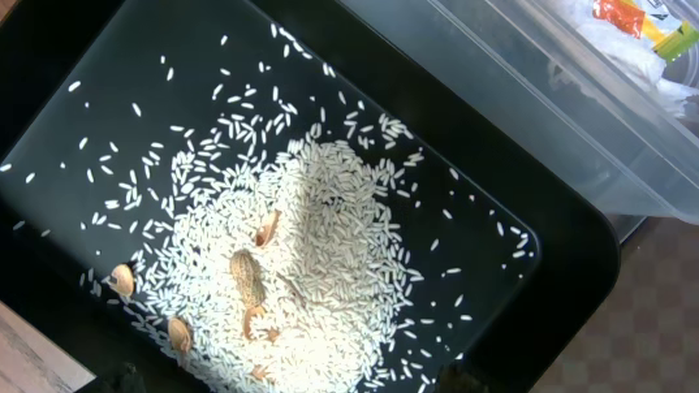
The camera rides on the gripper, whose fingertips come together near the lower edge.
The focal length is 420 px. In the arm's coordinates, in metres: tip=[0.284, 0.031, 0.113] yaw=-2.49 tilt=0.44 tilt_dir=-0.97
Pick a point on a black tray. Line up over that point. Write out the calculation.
Black tray: at (21, 65)
Spot straight below the gripper: (278, 299)
Offset right in the picture ~ -0.117 m
Offset up in the picture ~ 0.108 m
Picture right, in the arm's axes = (cos(yaw), sin(yaw)) = (cos(-2.49), sin(-2.49)) = (-0.795, -0.606)
Picture up, in the arm's axes = (-sin(yaw), cos(yaw)) = (0.606, -0.795)
Move = offset right * picture right + offset up * picture up = -0.117 * (-0.795, -0.606) + 0.108 * (0.606, -0.795) = (0.158, -0.015) m
New position = tip + move = (0.284, 0.031) + (0.158, -0.015) = (0.442, 0.016) m
Distance to move = sqrt(0.158**2 + (-0.015)**2) = 0.159 m
Lined up already (within 0.02 m)? 0.159 >= 0.02, so no
